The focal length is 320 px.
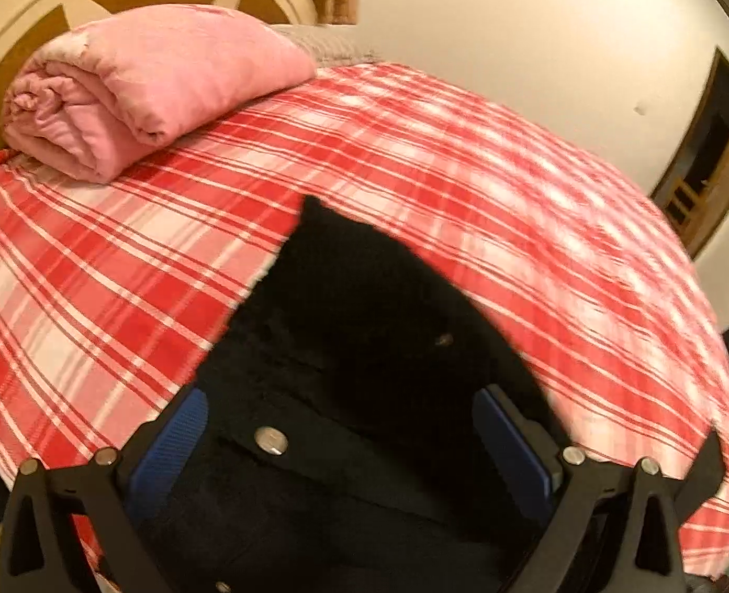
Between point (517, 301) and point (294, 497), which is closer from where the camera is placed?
point (294, 497)

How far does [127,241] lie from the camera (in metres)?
0.237

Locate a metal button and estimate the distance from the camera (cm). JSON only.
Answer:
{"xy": [270, 440], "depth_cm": 17.7}

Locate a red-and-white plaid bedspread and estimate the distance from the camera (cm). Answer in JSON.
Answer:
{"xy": [86, 275], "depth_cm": 20.6}

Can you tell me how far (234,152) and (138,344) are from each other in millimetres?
281

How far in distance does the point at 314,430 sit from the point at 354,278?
12.1 centimetres

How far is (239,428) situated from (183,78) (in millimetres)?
375

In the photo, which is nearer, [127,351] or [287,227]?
[127,351]

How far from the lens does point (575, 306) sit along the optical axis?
0.342 m

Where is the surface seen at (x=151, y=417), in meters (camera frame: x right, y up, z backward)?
(-0.138, -0.080, -0.166)

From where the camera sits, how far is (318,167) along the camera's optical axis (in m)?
0.374

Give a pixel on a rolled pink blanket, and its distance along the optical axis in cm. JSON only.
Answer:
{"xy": [149, 86], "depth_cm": 23.0}

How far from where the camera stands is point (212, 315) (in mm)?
219

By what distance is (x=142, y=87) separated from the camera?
22.4cm

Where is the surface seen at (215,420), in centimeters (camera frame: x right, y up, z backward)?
(-9.2, -7.8, -17.4)

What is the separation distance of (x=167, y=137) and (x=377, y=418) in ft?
1.133

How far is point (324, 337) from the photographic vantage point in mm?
227

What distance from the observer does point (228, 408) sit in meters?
0.181

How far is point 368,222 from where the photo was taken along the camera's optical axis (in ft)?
1.074

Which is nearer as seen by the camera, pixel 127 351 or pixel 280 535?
pixel 280 535
